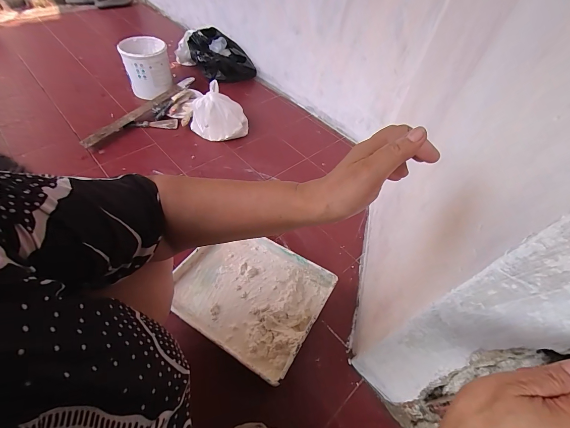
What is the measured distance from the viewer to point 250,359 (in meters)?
0.599

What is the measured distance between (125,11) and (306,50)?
3.444 ft

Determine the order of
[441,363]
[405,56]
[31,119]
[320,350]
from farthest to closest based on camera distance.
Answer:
[31,119] → [405,56] → [320,350] → [441,363]

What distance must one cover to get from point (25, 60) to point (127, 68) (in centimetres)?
60.7

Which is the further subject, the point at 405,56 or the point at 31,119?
the point at 31,119

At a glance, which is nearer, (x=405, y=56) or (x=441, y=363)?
(x=441, y=363)

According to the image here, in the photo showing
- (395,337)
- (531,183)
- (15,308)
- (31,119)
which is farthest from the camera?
(31,119)

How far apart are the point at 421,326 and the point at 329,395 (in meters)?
0.328

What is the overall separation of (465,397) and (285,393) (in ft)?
1.577

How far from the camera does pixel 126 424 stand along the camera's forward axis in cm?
22.7

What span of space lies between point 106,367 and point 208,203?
0.547ft

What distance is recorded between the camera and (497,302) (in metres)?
0.298

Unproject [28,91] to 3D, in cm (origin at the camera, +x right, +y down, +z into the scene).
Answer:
(-97.5, -46.7, 106.9)

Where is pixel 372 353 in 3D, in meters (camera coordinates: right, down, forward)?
(0.168, 0.267, 0.541)

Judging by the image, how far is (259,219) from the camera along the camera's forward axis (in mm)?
287

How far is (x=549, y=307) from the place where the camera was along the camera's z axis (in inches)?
10.29

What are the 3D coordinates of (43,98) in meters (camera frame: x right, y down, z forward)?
(-0.920, -0.439, 1.071)

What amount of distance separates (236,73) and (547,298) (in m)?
1.285

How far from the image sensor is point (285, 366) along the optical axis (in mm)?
567

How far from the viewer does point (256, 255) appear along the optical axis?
0.765m

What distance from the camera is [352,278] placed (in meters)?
0.775

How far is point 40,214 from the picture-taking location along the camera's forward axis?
21.4 centimetres
